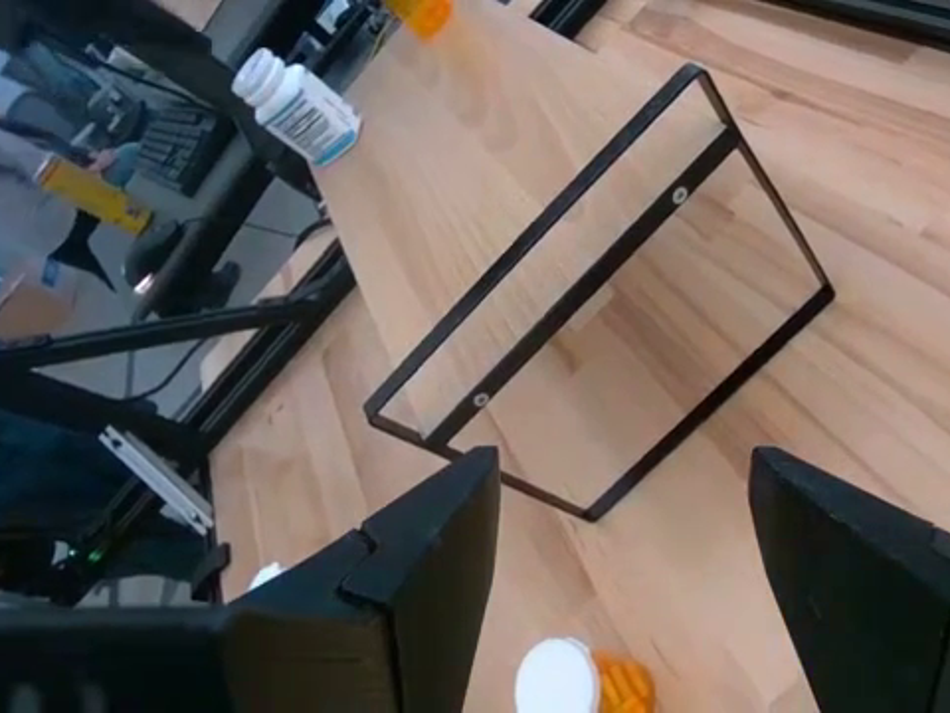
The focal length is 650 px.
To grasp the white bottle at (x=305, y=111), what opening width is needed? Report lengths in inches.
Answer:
2.1 in
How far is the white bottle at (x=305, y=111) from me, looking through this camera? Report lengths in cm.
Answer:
Estimated at 48.3 cm.
